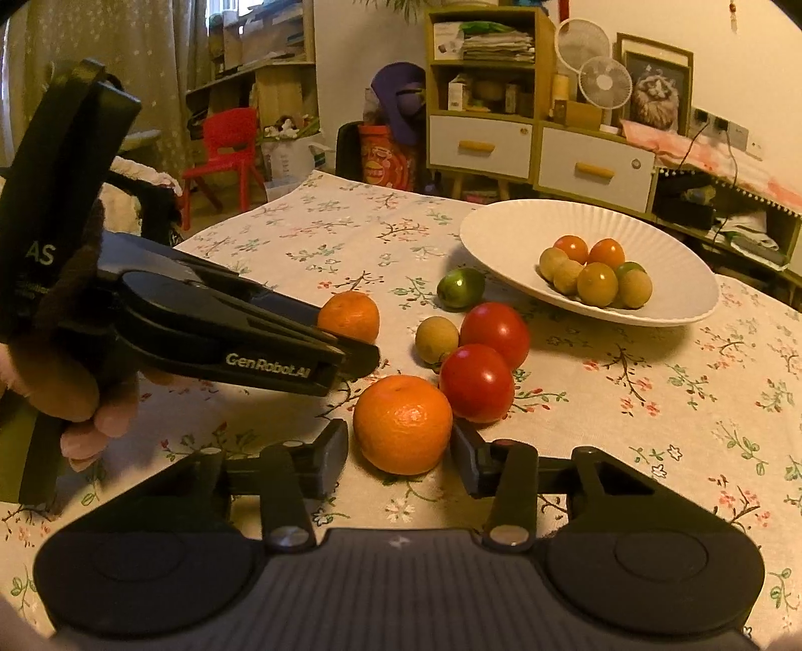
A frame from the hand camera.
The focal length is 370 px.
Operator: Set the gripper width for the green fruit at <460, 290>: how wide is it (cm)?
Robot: 3.2 centimeters
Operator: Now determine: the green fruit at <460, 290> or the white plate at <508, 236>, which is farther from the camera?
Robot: the white plate
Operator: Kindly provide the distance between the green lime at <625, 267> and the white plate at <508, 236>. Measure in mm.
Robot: 102 millimeters
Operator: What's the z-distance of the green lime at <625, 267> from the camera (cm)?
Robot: 23.7 centimeters
